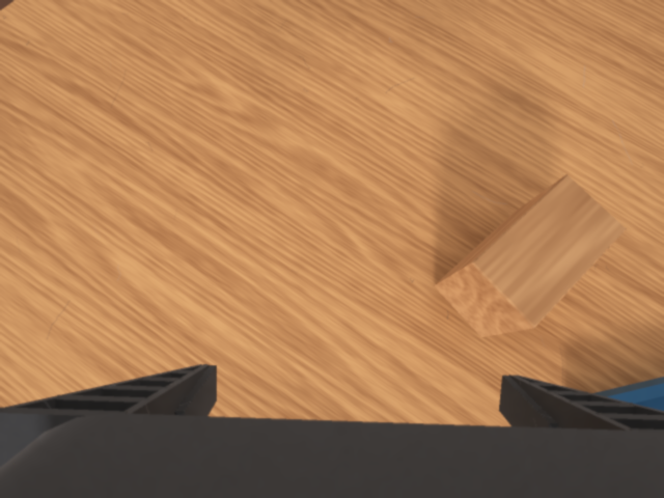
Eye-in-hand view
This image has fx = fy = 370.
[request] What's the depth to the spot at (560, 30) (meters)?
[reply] About 0.289 m from the camera.
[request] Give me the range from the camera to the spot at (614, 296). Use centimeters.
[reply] Approximately 22.5 cm.
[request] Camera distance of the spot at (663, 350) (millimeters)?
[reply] Estimated at 217 mm.
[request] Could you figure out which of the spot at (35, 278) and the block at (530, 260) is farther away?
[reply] The spot at (35, 278), I'd say.
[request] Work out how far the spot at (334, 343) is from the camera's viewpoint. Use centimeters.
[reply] The depth is 20.3 cm.
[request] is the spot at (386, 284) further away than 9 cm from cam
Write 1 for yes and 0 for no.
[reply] 1
